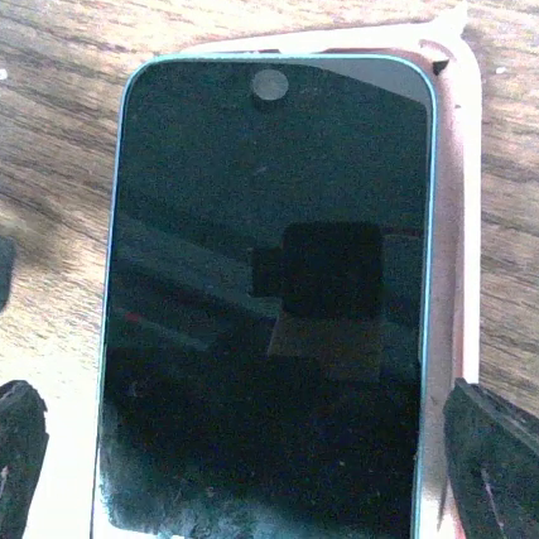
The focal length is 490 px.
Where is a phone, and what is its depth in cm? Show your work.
Location: (268, 318)
Endpoints: (107, 287), (429, 305)
Size in the image = √((429 - 107)² + (305 - 287)²) = 323 px
True size ≈ 6.9 cm
Distance = focal length · true size / size in the image = 490 · 6.9 / 323 = 10.5 cm
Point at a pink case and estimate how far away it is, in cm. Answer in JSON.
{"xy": [433, 43], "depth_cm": 11.5}
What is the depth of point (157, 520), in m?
0.104
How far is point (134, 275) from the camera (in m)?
0.110
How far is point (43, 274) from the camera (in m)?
0.144
